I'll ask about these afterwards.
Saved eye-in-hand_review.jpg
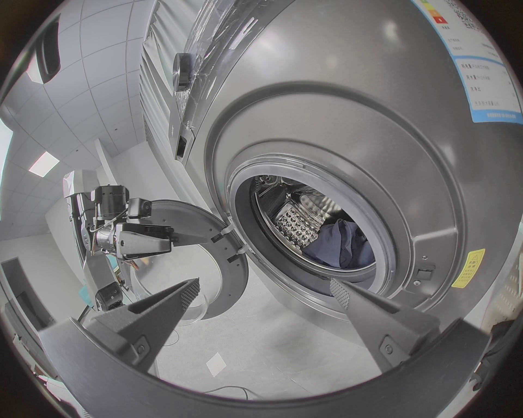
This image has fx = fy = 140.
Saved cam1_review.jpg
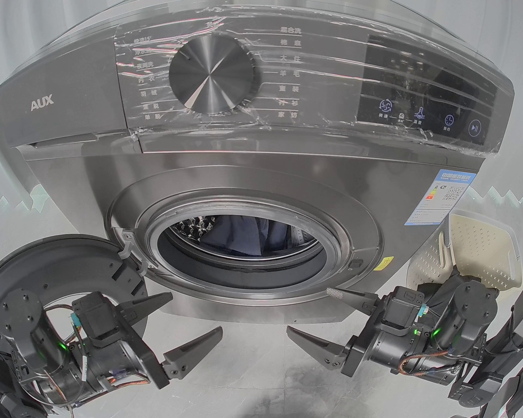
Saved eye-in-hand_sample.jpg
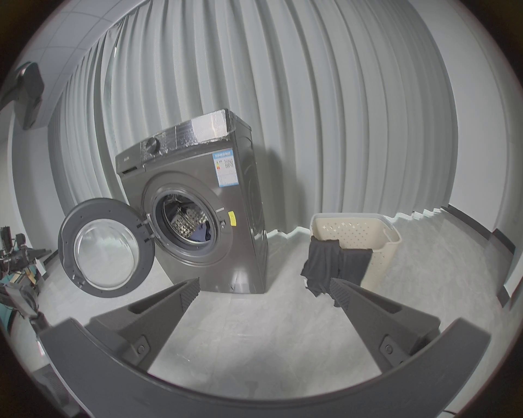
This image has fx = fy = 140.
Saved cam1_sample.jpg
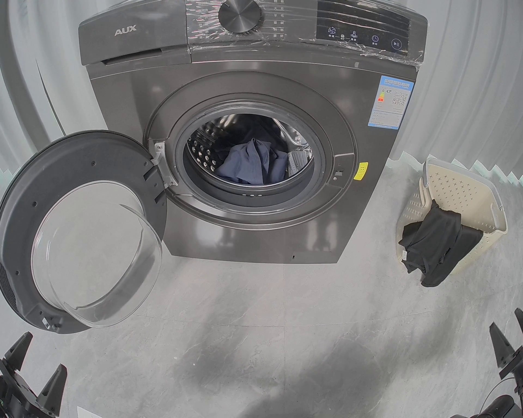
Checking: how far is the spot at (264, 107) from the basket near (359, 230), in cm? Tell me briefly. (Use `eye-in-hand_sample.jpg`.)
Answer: Around 97 cm, point to point.
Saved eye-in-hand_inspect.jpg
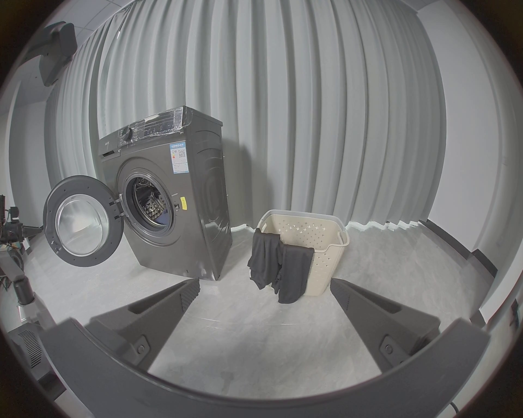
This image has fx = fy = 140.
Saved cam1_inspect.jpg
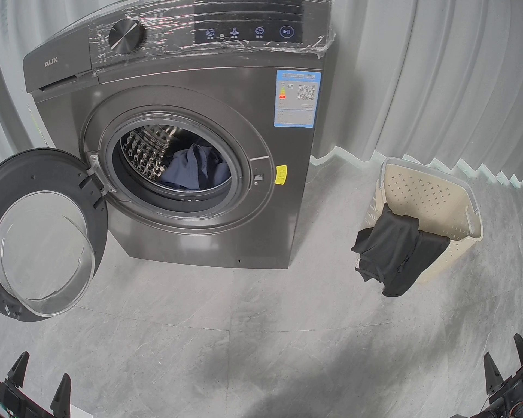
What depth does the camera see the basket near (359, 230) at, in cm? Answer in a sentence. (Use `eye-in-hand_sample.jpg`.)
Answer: That's 67 cm.
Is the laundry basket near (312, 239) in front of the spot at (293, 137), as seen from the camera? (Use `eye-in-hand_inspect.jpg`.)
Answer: Yes
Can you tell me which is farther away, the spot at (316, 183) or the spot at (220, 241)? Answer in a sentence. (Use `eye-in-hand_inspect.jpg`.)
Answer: The more distant is the spot at (316, 183).
